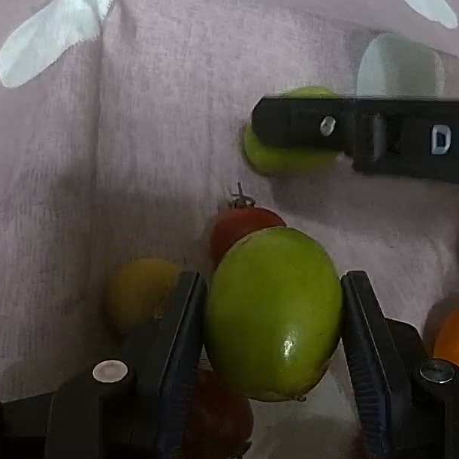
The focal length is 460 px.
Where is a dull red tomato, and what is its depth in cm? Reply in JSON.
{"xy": [242, 218], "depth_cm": 15.2}
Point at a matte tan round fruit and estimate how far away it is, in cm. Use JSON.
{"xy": [137, 289], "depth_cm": 12.3}
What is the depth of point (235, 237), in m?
0.148
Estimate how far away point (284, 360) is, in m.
0.093
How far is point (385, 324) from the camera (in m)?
0.095
